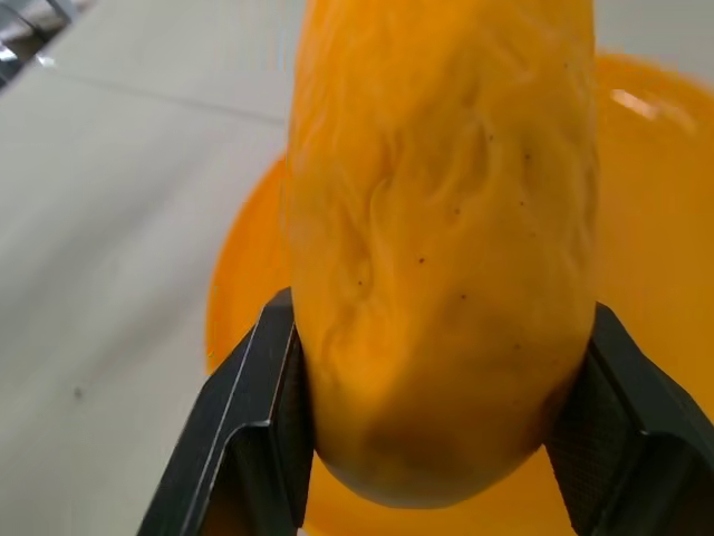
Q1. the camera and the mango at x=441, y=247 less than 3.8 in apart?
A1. Yes.

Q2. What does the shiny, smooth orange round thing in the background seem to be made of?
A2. Plastic

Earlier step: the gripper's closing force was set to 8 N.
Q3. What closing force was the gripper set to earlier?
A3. 8 N

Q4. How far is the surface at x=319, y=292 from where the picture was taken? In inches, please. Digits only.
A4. 2.5

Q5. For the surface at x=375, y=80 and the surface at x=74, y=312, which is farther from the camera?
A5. surface at x=74, y=312

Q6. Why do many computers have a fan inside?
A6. The fan moves air through the computer to keep its parts from overheating.

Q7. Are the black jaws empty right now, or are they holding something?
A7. Holding something

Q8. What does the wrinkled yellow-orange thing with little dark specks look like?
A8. Mango

